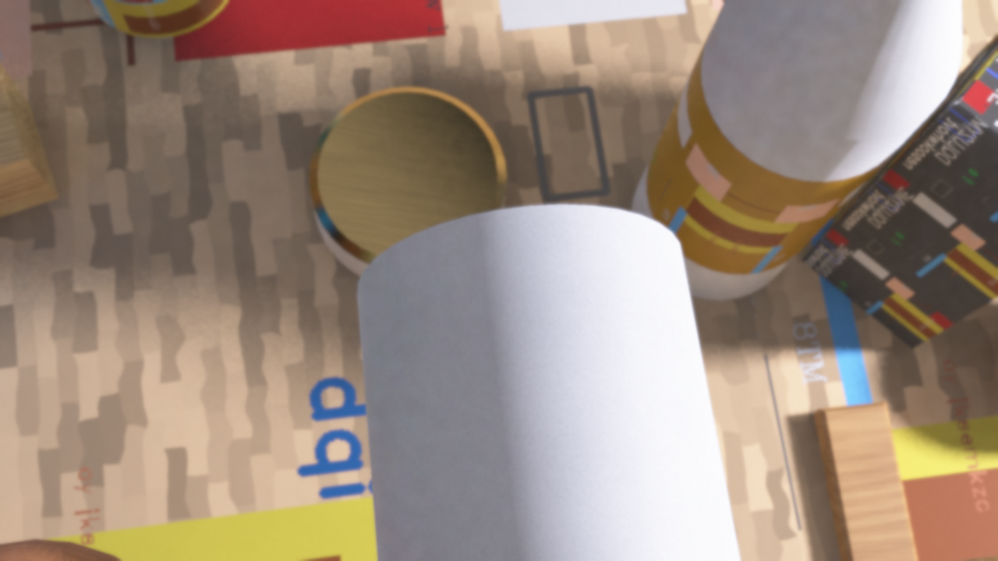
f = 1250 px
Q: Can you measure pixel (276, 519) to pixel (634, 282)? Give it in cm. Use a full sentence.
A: The vector from pixel (276, 519) to pixel (634, 282) has a length of 31.8 centimetres.
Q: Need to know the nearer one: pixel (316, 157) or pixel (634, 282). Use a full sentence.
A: Comparing pixel (316, 157) with pixel (634, 282), the nearer to the camera is pixel (634, 282).
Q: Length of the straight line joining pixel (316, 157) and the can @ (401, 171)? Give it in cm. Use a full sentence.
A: Between pixel (316, 157) and the can @ (401, 171), the distance is 3.7 centimetres.
